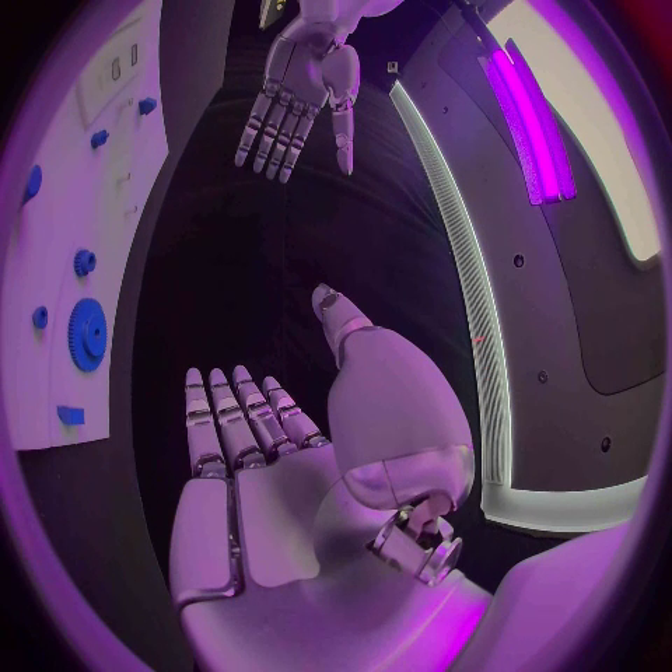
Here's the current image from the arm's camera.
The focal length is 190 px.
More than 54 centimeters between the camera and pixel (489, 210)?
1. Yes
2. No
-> 1.
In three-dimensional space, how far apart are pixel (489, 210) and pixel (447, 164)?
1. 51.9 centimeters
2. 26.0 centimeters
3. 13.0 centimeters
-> 1.
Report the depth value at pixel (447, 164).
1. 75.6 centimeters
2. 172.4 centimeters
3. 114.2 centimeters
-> 3.
